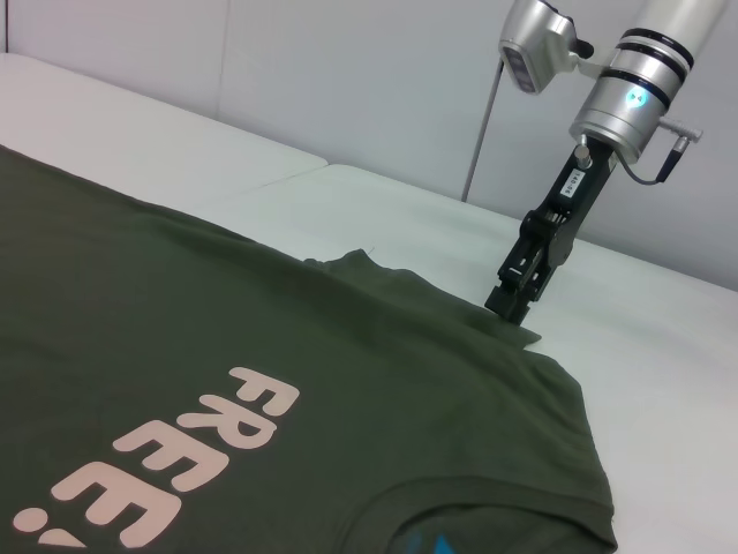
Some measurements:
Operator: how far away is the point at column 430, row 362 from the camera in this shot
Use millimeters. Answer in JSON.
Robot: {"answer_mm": 477}
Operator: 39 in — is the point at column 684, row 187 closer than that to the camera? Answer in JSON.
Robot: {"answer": true}
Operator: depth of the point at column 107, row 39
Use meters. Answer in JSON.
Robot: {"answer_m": 1.009}
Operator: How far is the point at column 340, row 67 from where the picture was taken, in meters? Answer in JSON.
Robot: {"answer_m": 0.880}
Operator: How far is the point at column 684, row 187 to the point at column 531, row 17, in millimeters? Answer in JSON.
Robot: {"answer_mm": 365}
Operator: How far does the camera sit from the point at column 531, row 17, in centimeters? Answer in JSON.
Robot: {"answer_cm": 49.8}
